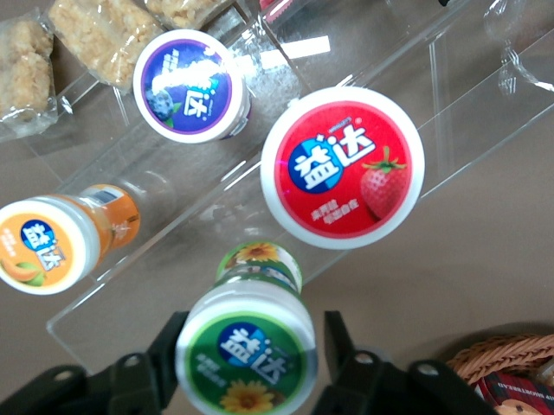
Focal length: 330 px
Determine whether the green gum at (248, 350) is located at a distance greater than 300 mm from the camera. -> no
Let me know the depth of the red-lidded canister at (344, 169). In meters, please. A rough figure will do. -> about 0.11 m
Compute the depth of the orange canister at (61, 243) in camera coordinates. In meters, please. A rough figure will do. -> about 0.18 m
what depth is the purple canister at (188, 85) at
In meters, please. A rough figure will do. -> about 0.16 m
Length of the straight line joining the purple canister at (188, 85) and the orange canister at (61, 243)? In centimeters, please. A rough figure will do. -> about 11 cm
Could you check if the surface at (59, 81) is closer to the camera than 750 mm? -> yes
